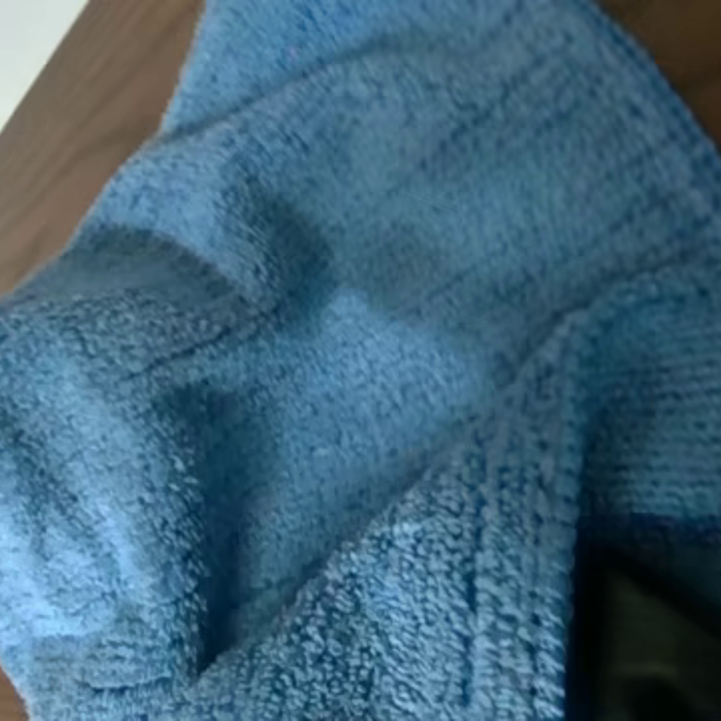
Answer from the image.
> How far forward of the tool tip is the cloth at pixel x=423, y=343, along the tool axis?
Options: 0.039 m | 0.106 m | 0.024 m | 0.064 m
0.039 m
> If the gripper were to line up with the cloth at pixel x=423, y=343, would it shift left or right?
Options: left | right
right
